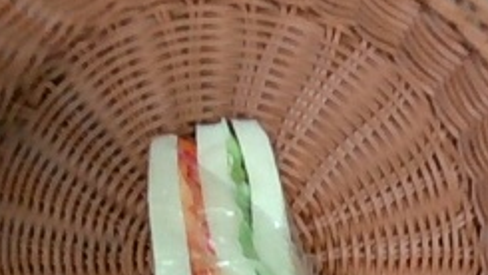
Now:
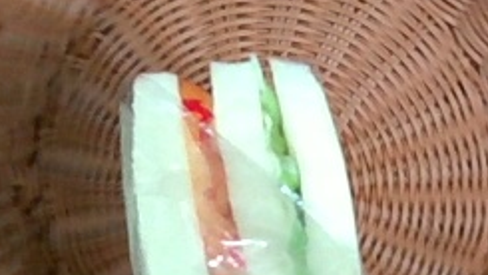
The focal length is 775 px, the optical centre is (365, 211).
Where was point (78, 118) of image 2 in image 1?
[23, 171]
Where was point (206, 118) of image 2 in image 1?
moved
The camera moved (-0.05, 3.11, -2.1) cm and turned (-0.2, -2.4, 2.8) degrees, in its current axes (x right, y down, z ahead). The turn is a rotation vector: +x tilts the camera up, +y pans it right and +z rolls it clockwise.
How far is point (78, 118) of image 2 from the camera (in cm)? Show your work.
Match in image 1: (23, 171)
Lens distortion: small
Without the rotation = (23, 171) rotated by (0.2, 2.4, -2.8) degrees = (59, 185)
Parallax in y = 185 − 118 = 67 px
Pixels from centre = 185 − 211 = -26 px
Depth = (focal length × move down − pixels from centre × move ahead) ÷ parallax = (775 × 3.11 − (-26) × (-2.1)) ÷ 67 = (2410.25 − 54.6) ÷ 67 = 2355.65 ÷ 67 = 35.2 cm
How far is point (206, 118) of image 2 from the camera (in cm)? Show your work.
Match in image 1: it moved, so can't triangulate
Depth by eye ≈ 18.2 cm
